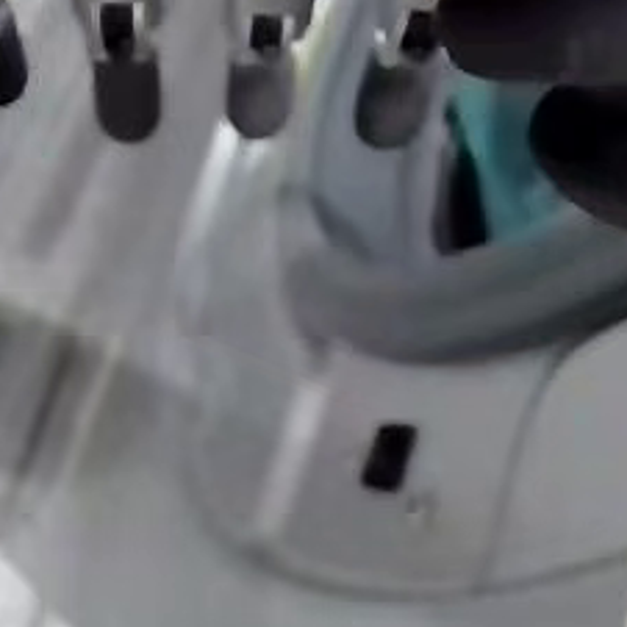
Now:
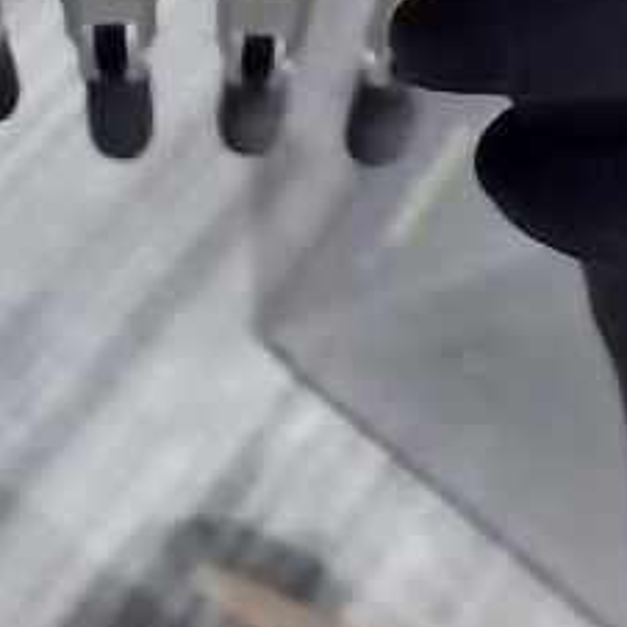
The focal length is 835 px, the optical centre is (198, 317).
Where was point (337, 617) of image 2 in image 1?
out of view
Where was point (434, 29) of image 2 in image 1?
on the gripper
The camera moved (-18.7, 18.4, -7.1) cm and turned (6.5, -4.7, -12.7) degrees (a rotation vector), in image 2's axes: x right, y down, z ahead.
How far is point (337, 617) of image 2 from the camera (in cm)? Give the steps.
Match in image 1: out of view, so can't triangulate
Estimated depth ≈ 61.4 cm
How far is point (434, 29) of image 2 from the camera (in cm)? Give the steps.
Match in image 1: it moves with the camera, so can't triangulate
Estimated depth ≈ 7.0 cm
